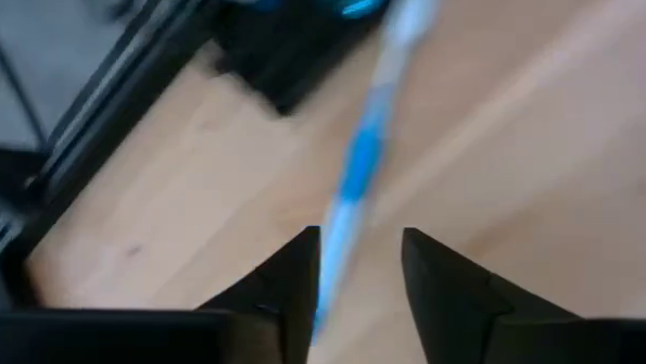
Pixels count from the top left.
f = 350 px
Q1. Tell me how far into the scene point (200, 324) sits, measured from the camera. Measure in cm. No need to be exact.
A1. around 4 cm

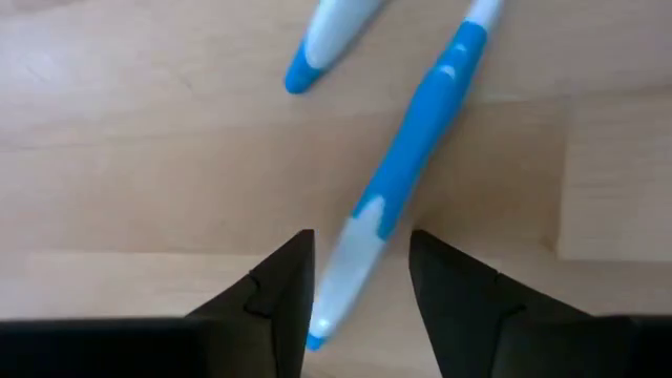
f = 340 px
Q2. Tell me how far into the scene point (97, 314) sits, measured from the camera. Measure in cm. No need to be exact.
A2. around 14 cm

